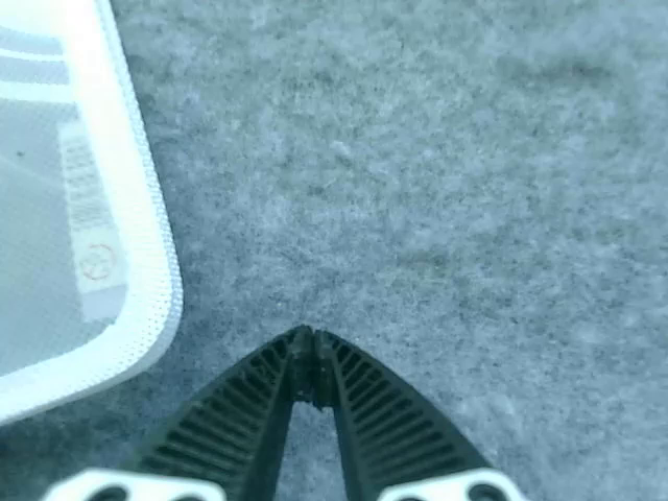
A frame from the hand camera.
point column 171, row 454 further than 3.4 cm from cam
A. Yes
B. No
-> A. Yes
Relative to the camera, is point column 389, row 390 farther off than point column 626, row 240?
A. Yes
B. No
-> B. No
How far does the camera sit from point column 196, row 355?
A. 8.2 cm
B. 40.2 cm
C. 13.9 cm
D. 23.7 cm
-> C. 13.9 cm
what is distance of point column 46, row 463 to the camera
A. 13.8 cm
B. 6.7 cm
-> A. 13.8 cm
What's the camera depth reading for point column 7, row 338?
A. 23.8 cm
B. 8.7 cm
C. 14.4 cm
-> C. 14.4 cm
